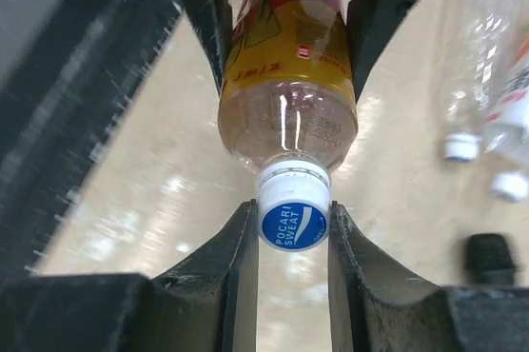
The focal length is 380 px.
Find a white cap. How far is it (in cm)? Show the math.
Location: (293, 187)
Opposite edges: (293, 160), (293, 250)
Apparent span = 250 − 160 = 90 px
True span ≈ 3.5 cm
Depth = focal length × true span / apparent span = 380 × 3.5 / 90 = 14.8 cm
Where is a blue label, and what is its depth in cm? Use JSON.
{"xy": [293, 225], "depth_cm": 14.0}
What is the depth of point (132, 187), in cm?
34.9
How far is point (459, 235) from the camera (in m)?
0.37
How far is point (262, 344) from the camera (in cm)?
33.7
